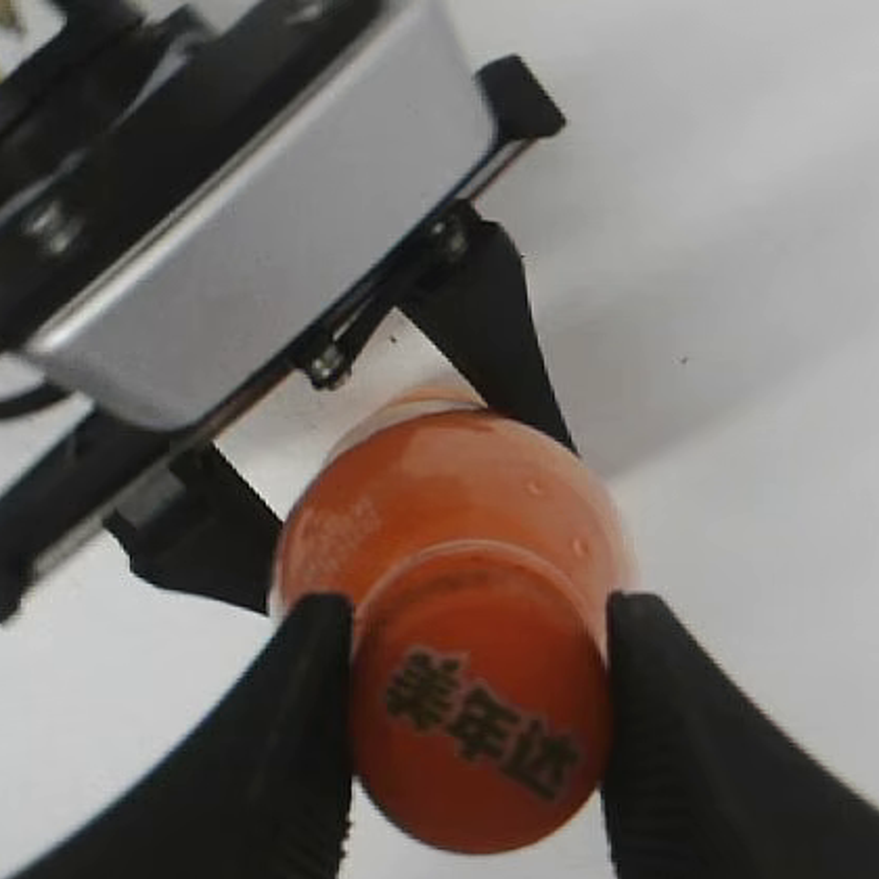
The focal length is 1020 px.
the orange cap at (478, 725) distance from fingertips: 1.4 cm
